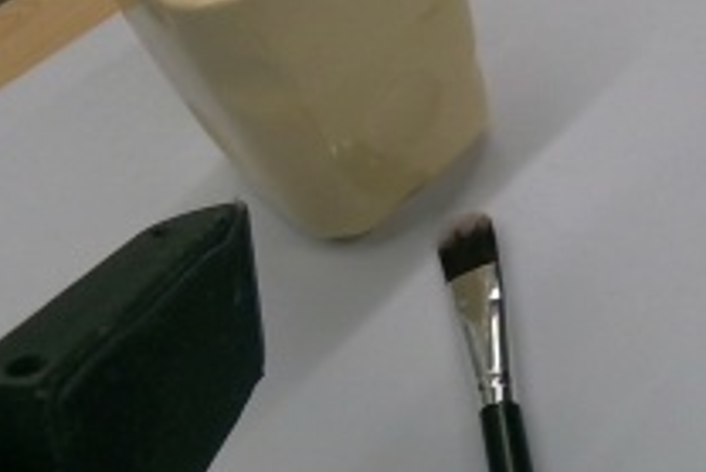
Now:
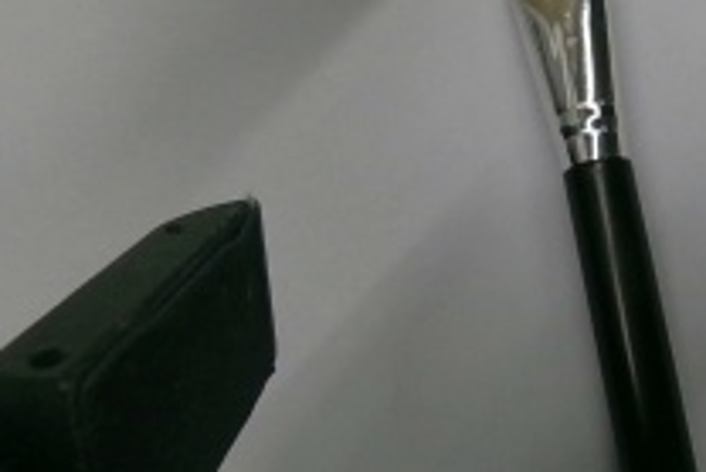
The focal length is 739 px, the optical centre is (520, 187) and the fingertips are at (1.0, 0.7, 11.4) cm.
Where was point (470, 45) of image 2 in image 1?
[426, 339]
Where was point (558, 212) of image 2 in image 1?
[475, 438]
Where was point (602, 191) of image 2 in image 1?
[503, 422]
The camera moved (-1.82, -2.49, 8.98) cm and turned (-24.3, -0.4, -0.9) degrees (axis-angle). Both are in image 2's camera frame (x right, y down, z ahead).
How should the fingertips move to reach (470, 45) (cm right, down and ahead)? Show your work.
Match in image 1: (426, 339)
Lens distortion: small
With the camera's turn undone = (426, 339) rotated by (24.3, 0.4, 0.9) degrees = (431, 19)
Shift in x = 431 - 470 = -39 px
Pixels from centre = 431 - 520 = -89 px
Depth = (focal length * move right - pixels from centre * move ahead) / shift = (739 * (-1.82) - (-89) * 8.98) / (-39) = (-1344.98 - (-799.22)) / (-39) = -545.76 / (-39) = 14.0 cm
Right of the camera = (x - centre x) * depth / focal length = (470 - 520) * 14.0 / 739 = -0.9 cm
Down from the camera = (y - centre y) * depth / focal length = (45 - 187) * 14.0 / 739 = -2.7 cm
From the fingertips = (right, down, depth) - fingertips = (-0.9, -2.7, 14.0) - (1.0, 0.7, 11.4) = (-1.9, -3.4, 2.6) cm
Between the fingers? no
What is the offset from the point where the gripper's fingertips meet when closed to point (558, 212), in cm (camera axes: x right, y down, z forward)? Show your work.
Match in image 1: (475, 438)
Lens distortion: small
With the camera's turn undone = (475, 438) rotated by (24.3, 0.4, 0.9) degrees = (481, 115)
Shift in y = 115 - 212 = -97 px
Pixels from centre = 115 - 187 = -72 px
Depth = (focal length * move down - pixels from centre * move ahead) / shift = (739 * (-2.49) - (-72) * 8.98) / (-97) = (-1840.11 - (-646.56)) / (-97) = -1193.55 / (-97) = 12.3 cm
Right of the camera = (x - centre x) * depth / focal length = (558 - 520) * 12.3 / 739 = 0.6 cm
Down from the camera = (y - centre y) * depth / focal length = (212 - 187) * 12.3 / 739 = 0.4 cm
From the fingertips = (right, down, depth) - fingertips = (0.6, 0.4, 12.3) - (1.0, 0.7, 11.4) = (-0.4, -0.3, 0.9) cm
Between the fingers? maybe
